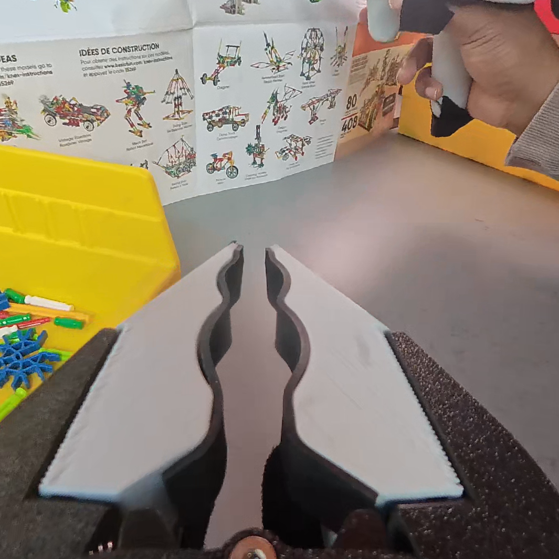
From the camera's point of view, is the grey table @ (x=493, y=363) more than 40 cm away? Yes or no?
no

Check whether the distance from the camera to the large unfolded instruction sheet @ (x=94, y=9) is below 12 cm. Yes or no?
no

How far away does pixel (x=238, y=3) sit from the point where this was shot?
Relative to the camera, pixel (x=238, y=3) sits at a depth of 35.2 cm.

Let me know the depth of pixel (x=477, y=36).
The estimated depth of pixel (x=477, y=36) from the camera is 31.3 cm.

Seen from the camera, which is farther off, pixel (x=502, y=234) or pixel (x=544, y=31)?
Comparing pixel (x=544, y=31) and pixel (x=502, y=234), the more distant object is pixel (x=502, y=234).

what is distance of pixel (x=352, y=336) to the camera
Pixel (x=352, y=336) appears at a camera distance of 9.6 cm.

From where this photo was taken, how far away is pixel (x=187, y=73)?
Relative to the camera, pixel (x=187, y=73) sits at a depth of 35.1 cm.

